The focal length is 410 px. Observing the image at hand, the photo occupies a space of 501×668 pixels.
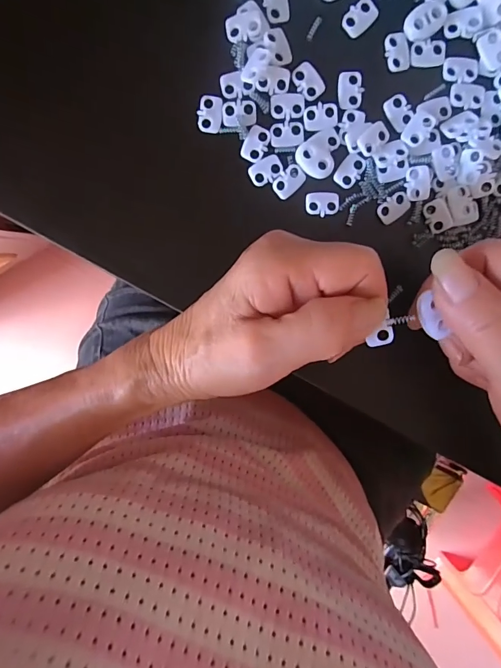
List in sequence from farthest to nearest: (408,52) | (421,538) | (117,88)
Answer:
(421,538) → (117,88) → (408,52)

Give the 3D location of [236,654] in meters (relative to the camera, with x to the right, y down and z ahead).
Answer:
(-0.006, 0.129, 0.165)

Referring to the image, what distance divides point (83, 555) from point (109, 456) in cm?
10.7

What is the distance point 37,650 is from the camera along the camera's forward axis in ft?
0.45

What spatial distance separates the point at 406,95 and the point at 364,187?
5.3cm

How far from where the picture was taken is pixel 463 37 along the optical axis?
221 mm

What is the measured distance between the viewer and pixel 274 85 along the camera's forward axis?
0.732 ft

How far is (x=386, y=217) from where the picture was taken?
23.6 centimetres

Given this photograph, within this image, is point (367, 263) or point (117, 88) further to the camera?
point (117, 88)

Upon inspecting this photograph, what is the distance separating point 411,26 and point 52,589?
12.28 inches

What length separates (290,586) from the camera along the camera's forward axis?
189 millimetres

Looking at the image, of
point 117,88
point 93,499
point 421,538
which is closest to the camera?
point 93,499

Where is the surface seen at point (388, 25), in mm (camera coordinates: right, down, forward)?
(74, -165, 220)

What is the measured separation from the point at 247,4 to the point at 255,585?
0.29 metres

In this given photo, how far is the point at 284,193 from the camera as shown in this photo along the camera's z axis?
0.766 feet

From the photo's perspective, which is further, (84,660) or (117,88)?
(117,88)

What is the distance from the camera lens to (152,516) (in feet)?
0.63

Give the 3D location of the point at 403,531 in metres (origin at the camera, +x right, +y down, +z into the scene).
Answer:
(0.260, 0.335, 0.700)

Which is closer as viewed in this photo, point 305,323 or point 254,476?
point 305,323

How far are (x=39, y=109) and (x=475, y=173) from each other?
0.33 m

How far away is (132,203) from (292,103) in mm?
238

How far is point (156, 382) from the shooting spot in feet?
0.65

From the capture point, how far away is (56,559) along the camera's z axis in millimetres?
164
